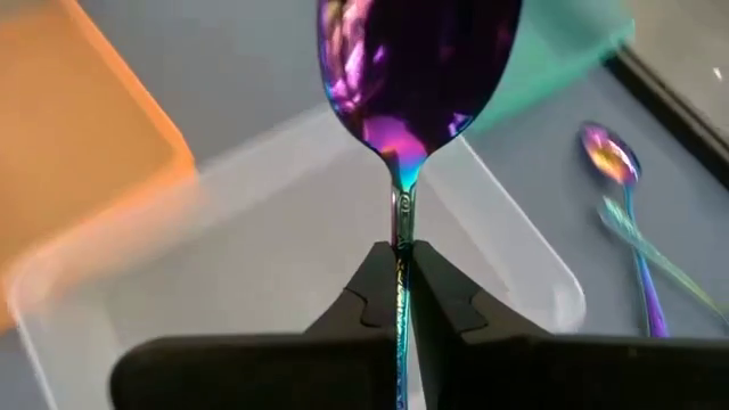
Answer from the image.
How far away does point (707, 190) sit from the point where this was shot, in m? 0.319 m
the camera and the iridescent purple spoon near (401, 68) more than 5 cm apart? yes
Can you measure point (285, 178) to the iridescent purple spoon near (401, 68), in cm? 21.4 cm
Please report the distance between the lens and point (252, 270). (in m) 0.262 m
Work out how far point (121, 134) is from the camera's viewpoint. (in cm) 28.9 cm
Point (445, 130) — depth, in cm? 9.4 cm
